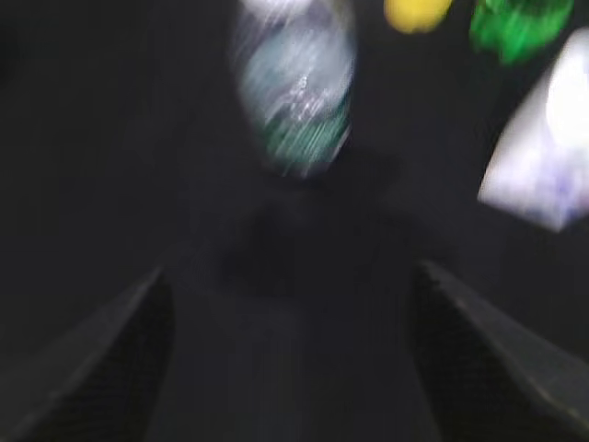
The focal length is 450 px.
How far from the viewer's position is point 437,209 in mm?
272

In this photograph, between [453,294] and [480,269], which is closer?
[453,294]

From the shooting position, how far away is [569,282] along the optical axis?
0.255 metres

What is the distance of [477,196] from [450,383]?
0.646 feet

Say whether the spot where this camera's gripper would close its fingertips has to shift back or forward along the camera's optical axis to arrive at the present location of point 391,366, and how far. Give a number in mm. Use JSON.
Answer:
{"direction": "forward", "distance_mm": 127}

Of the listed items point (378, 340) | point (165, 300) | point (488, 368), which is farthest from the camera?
point (378, 340)

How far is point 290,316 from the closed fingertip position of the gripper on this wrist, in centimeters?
14.7

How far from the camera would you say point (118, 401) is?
86 millimetres

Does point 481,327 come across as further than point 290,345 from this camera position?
No

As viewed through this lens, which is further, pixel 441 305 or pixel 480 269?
pixel 480 269

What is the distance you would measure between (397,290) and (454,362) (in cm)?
17.0

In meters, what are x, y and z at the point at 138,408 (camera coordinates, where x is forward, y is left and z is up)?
(0.097, 0.034, -0.043)

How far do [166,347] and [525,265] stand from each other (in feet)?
0.716

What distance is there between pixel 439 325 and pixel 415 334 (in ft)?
0.055

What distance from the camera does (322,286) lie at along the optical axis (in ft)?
0.872

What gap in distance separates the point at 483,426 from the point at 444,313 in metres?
0.023

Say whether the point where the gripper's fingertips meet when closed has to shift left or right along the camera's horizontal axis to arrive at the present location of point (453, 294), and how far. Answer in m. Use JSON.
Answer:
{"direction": "right", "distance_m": 0.035}

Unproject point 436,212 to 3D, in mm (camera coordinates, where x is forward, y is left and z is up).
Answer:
(272, -84, -5)

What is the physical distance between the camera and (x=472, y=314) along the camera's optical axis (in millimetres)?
90

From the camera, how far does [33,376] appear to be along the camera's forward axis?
70 mm

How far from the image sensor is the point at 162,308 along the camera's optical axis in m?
0.110

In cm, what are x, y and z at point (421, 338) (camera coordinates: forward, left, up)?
(11.1, -3.1, -3.3)

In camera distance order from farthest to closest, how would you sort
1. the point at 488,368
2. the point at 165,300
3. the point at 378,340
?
the point at 378,340 > the point at 165,300 > the point at 488,368

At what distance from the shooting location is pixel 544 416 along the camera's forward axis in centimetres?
6.2

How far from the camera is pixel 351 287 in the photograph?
26.4cm

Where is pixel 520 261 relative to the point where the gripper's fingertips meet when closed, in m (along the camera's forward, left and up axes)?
(0.139, -0.129, -0.007)
